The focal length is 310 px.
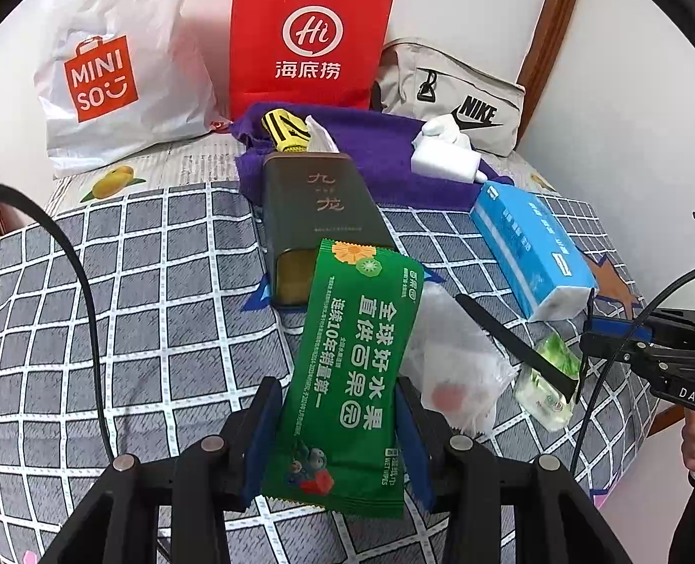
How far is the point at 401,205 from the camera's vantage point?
1.075 ft

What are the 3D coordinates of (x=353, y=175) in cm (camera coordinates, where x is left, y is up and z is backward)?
(-0.6, 8.6, -23.8)

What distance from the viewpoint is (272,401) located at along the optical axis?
4.02 inches

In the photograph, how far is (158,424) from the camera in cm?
14.3

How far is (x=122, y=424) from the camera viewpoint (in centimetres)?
13.5

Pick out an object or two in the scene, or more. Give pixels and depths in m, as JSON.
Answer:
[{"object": "green packet", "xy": [354, 360], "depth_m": 0.120}]

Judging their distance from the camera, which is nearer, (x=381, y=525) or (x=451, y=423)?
(x=381, y=525)

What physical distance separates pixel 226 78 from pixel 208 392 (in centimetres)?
45.3

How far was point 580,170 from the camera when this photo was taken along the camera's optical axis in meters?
0.572

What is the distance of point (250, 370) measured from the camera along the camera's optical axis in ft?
0.591

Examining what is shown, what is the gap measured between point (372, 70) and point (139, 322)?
1.539ft

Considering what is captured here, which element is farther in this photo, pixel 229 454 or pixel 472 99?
pixel 472 99

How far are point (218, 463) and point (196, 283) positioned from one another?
6.87 inches

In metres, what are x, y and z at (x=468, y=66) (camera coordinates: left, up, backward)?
(-0.230, 0.411, -0.439)

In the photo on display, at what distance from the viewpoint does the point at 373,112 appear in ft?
1.425

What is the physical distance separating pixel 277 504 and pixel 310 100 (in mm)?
497

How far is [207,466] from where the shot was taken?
6.1 centimetres

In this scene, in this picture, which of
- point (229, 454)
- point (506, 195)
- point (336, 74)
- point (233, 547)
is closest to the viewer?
point (229, 454)
